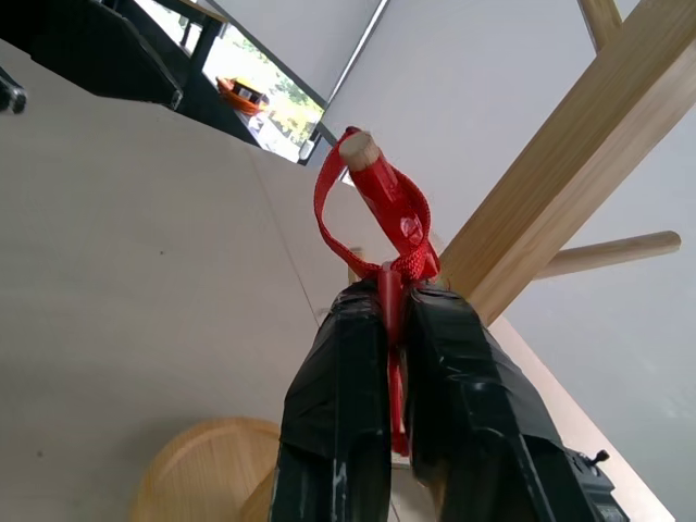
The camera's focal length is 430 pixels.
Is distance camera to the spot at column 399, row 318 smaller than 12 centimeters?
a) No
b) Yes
b)
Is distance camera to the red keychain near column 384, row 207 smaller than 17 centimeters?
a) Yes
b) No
a)
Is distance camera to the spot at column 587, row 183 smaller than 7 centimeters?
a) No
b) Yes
a)
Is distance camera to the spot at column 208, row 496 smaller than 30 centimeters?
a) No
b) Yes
b)
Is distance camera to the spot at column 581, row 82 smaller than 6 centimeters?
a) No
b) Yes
a)
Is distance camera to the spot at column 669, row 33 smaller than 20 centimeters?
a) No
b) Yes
b)
